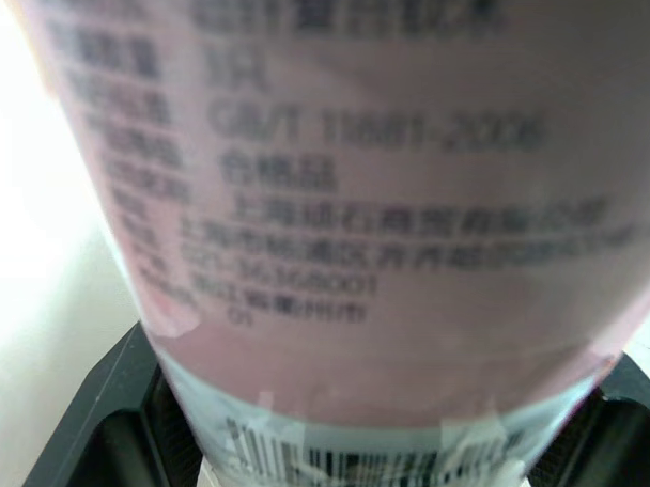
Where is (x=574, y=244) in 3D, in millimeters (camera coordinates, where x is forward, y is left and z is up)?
(47, -28, 0)

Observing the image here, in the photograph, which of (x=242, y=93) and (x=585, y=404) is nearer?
(x=242, y=93)

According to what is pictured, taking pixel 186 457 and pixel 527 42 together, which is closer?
pixel 527 42

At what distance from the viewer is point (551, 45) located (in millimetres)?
37

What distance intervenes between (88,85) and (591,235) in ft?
0.197

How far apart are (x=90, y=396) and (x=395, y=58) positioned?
0.061 m

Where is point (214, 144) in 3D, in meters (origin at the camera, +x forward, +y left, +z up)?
(0.043, 0.011, 0.010)

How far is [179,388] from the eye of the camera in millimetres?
63

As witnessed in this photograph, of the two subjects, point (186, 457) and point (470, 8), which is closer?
point (470, 8)

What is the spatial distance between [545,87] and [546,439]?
0.173 ft

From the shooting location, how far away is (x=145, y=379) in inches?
2.44

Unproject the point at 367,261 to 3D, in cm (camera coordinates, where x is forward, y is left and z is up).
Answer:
(4.6, -0.5, -0.2)

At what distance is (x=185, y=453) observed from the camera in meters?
0.069

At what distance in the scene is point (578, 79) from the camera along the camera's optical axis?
3.9cm

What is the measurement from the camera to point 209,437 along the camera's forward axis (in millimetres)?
64

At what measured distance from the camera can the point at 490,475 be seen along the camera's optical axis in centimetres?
6.3

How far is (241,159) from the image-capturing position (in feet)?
0.142

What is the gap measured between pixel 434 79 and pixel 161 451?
0.064 m

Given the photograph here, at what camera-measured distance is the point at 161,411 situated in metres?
0.062

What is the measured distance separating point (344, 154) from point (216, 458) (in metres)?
0.054
